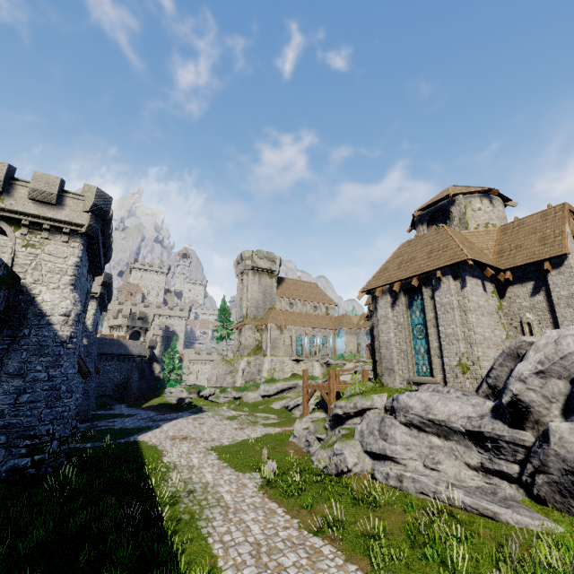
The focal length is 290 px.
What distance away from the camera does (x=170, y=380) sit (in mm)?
59156

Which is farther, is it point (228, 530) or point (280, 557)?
point (228, 530)

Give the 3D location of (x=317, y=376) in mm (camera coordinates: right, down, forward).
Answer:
(5081, 14653, 47125)

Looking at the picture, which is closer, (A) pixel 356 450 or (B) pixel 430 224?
(A) pixel 356 450

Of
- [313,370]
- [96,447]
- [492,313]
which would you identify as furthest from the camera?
[313,370]

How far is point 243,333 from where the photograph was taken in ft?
172

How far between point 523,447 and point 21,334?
23684 mm

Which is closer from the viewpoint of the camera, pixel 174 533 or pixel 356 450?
pixel 174 533

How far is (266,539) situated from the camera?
29.0 ft

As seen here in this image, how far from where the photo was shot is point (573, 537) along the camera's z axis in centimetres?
782

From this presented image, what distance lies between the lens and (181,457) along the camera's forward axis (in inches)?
660

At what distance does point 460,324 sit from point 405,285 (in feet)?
12.0

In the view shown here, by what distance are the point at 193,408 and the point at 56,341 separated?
2492 centimetres

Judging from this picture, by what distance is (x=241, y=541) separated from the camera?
8.73 metres

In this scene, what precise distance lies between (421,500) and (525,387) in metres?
5.33

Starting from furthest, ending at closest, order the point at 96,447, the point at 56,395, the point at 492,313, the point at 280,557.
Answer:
the point at 96,447 > the point at 56,395 > the point at 492,313 > the point at 280,557

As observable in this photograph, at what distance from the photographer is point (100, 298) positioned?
35.8 metres

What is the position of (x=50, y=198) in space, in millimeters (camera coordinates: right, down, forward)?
(-14642, -5473, 17781)

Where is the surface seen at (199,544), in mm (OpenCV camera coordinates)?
(-2623, 7735, 8609)

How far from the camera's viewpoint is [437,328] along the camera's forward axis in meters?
14.5

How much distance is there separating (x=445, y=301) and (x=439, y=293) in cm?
50

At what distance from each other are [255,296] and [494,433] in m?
47.0

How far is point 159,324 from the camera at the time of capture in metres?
78.1
